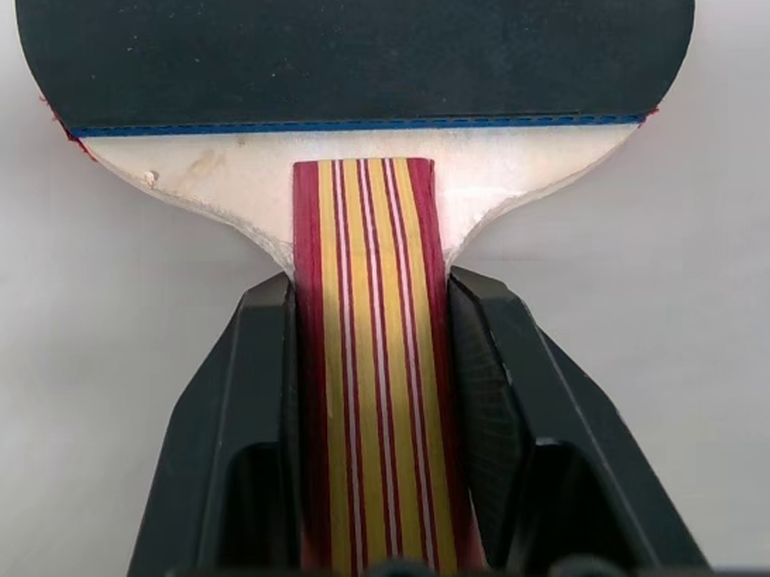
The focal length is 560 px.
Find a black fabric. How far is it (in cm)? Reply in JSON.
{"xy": [185, 11], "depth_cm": 10.7}
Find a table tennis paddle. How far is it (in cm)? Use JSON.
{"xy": [451, 55], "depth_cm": 10.6}
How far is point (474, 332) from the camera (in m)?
0.074
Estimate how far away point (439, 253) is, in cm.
9.1
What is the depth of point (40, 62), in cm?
10.5
